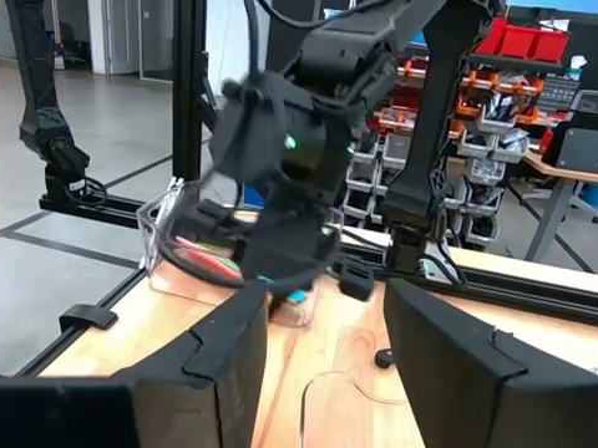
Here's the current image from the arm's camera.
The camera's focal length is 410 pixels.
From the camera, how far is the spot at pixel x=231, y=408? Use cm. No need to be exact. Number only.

7

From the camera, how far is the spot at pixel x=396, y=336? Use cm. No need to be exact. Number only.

10

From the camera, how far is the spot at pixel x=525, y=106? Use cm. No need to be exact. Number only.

200

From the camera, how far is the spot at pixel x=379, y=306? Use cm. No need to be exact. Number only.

57

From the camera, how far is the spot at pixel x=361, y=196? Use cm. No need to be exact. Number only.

237

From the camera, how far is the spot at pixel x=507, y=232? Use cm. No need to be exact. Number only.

308

